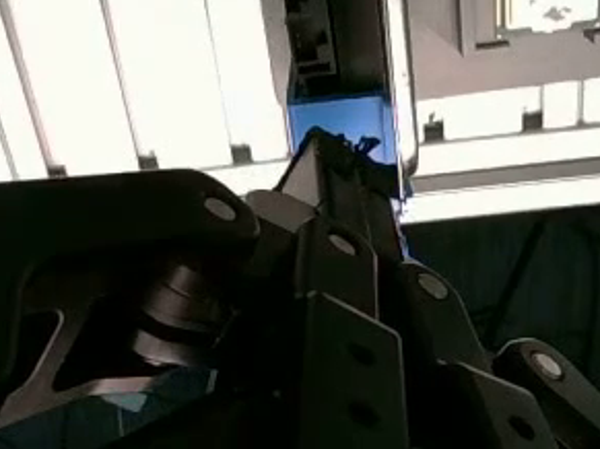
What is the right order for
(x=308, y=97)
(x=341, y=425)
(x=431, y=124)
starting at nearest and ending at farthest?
1. (x=341, y=425)
2. (x=308, y=97)
3. (x=431, y=124)

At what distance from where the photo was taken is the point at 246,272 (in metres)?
0.11

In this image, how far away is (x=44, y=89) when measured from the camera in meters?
0.33

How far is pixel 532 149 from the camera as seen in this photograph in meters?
0.34

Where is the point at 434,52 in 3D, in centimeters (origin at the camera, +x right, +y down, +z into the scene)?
(5.0, -6.5, 31.1)

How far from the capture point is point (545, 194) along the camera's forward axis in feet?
1.14

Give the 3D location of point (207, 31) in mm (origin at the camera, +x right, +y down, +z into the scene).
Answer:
(-36, -74, 316)

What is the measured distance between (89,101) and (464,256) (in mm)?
1025

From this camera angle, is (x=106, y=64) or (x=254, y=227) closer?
(x=254, y=227)

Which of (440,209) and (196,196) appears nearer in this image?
(196,196)

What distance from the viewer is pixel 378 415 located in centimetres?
8.6

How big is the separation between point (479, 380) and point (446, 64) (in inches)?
8.97

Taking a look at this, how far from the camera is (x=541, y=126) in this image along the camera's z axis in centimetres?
33.3

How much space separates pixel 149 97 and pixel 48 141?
4.8 cm

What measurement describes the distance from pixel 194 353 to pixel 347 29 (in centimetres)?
7.9

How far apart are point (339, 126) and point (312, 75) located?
1.2 cm

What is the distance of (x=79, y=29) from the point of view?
12.40 inches

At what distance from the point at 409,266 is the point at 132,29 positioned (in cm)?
21.8

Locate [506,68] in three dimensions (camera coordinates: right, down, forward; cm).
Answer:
(7.8, -5.9, 31.4)

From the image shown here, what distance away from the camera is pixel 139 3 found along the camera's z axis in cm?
31.0

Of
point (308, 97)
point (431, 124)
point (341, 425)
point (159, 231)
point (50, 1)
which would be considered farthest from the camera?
point (431, 124)

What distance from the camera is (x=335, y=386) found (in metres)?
0.09

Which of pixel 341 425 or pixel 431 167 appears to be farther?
pixel 431 167
